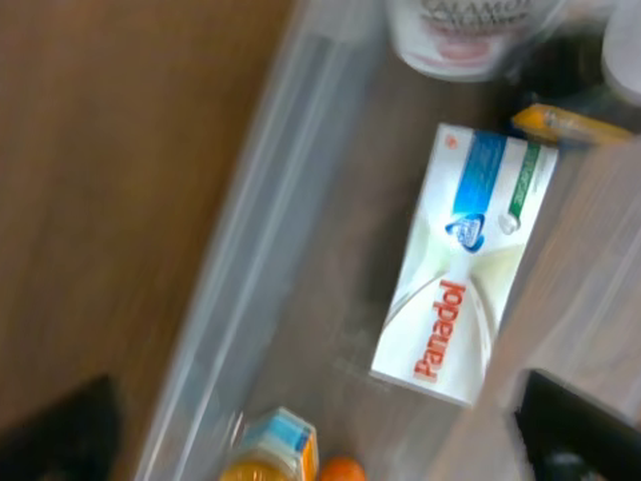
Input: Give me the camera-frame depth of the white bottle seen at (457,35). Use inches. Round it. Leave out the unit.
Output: 6
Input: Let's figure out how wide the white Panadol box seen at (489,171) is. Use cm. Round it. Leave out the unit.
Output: 5
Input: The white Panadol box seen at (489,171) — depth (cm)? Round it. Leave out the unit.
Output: 19
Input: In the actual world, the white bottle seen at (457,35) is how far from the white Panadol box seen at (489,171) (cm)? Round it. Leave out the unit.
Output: 6
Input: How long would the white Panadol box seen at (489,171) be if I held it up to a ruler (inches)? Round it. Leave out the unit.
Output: 5
